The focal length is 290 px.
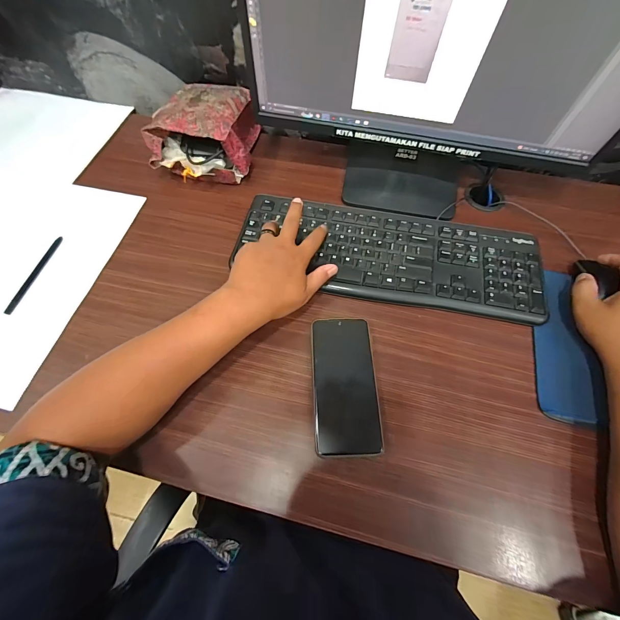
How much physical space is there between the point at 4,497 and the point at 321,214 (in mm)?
447

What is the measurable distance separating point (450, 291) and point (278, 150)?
40.7 cm

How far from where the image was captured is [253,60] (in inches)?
15.66

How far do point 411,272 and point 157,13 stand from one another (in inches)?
22.39

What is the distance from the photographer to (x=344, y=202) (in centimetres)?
50.0

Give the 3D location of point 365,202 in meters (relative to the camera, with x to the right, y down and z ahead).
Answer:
(0.094, -0.182, 0.497)

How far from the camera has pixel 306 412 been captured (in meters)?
0.35

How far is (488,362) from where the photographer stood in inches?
14.95

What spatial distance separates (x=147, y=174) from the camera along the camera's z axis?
52.7 centimetres

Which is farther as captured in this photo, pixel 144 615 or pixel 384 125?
pixel 384 125

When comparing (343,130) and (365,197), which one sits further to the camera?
(365,197)

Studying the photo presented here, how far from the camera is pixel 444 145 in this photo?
436 millimetres

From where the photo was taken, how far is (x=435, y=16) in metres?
0.32

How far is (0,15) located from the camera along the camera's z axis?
0.52 m

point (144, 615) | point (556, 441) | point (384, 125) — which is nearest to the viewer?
point (144, 615)

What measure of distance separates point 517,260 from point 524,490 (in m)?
0.29

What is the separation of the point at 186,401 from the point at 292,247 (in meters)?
0.23

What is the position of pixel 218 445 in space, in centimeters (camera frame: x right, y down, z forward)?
(-10.4, 15.6, 33.7)

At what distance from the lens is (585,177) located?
54.9 centimetres

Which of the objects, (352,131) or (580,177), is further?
(580,177)

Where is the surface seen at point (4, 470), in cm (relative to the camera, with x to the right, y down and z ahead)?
(-23.3, 12.3, 22.4)

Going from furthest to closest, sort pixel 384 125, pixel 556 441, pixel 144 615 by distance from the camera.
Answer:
pixel 384 125 > pixel 556 441 > pixel 144 615

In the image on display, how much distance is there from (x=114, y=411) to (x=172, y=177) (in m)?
0.42
